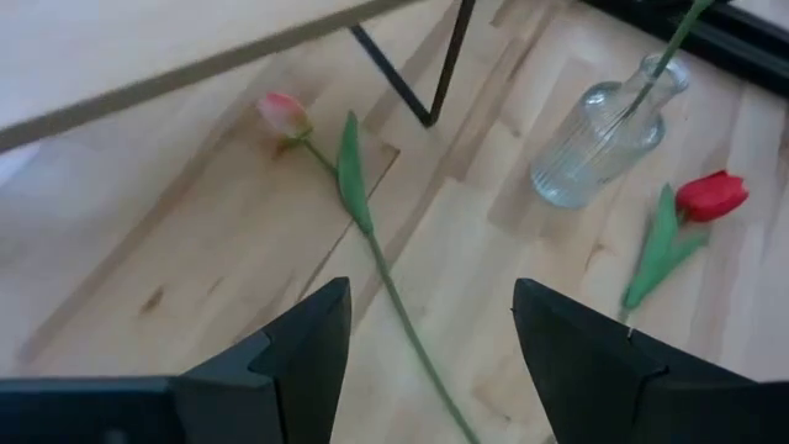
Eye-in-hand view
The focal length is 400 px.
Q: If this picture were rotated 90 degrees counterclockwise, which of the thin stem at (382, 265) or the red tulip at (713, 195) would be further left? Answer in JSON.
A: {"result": "the red tulip"}
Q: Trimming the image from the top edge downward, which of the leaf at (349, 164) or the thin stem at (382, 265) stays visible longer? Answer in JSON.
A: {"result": "the thin stem"}
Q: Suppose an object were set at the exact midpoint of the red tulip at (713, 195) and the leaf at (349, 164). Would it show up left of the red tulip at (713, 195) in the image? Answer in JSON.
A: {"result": "yes"}
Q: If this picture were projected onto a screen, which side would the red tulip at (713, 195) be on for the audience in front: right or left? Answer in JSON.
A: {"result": "right"}
